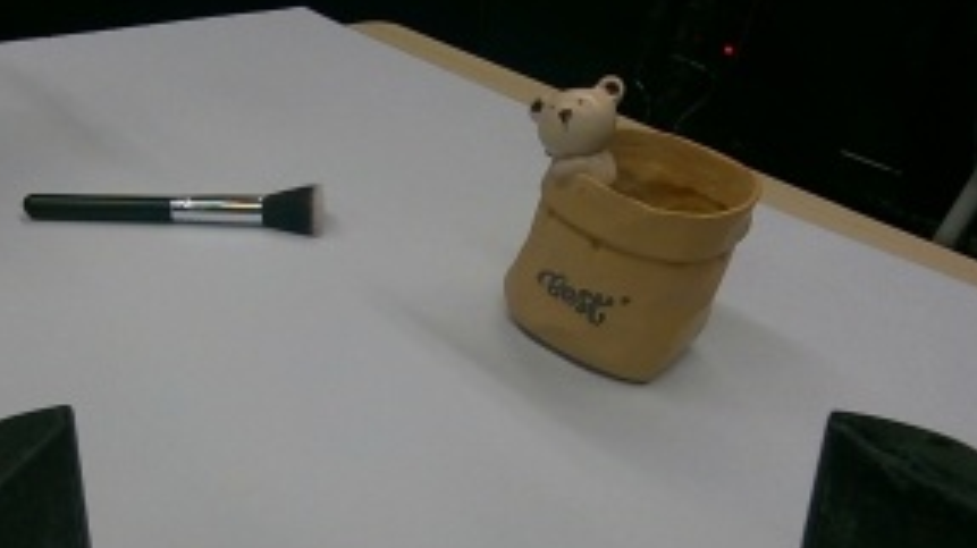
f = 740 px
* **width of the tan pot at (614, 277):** 2.8 in
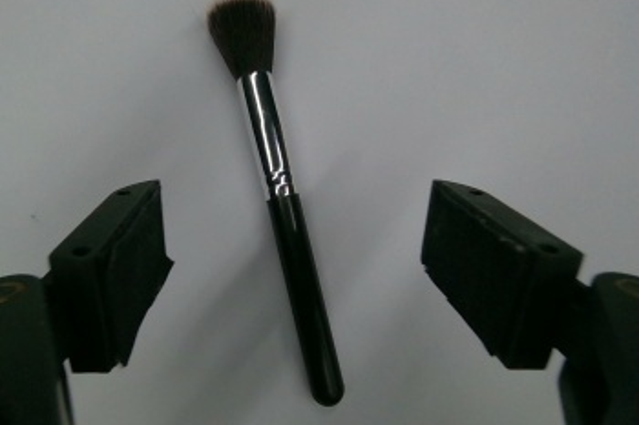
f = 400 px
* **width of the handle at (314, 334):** 0.5 in
